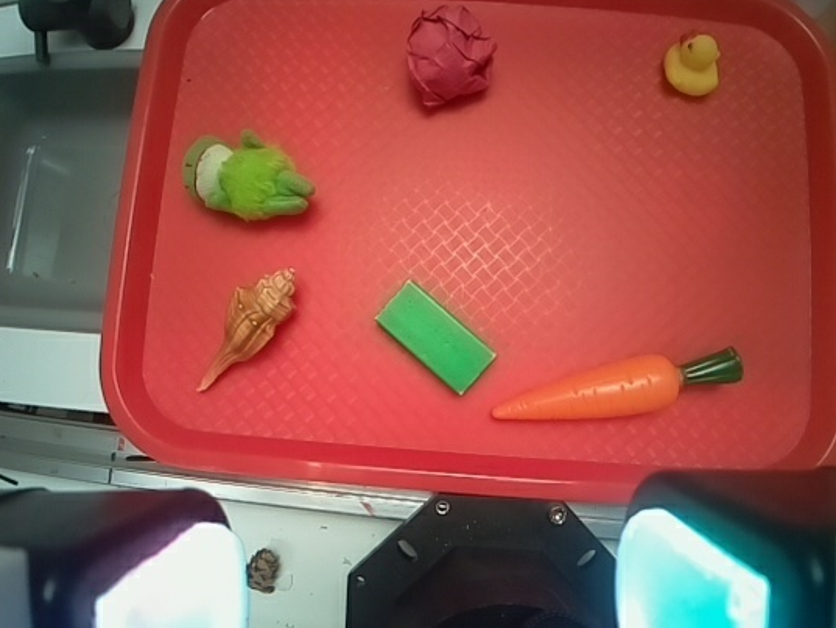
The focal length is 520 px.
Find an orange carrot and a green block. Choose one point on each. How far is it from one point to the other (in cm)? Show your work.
Orange carrot: at (642, 384), depth ≈ 25.6 cm
Green block: at (430, 332), depth ≈ 27.1 cm
Gap in the image plane ≈ 10.9 cm
Depth gap = 27.1 - 25.6 = 1.5 cm
Total distance = √(gap in the image plane² + depth gap²) = √(10.9² + 1.5²) = 11.0 cm
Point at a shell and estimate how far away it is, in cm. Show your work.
Position in the image: (257, 309)
Opposite edges: (227, 315), (264, 345)
Size in pixels = √((264 - 227)² + (345 - 315)²) = 48 px
Actual size ≈ 2.4 cm
Depth = focal length · actual size / size in pixels = 520 · 2.4 / 48 = 26.0 cm
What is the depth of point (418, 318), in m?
0.271
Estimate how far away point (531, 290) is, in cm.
28.6
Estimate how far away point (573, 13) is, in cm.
30.0
